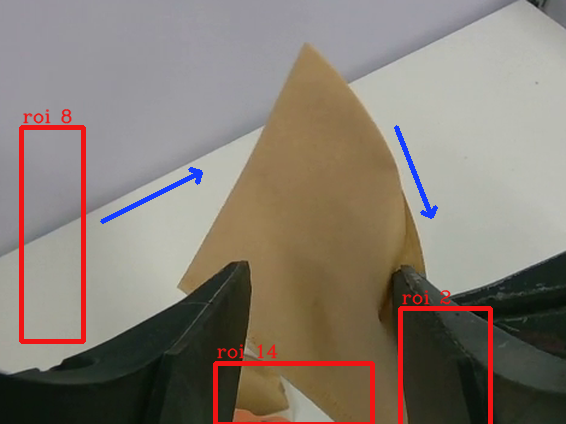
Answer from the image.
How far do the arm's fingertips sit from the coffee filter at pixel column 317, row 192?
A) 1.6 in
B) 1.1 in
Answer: B) 1.1 in
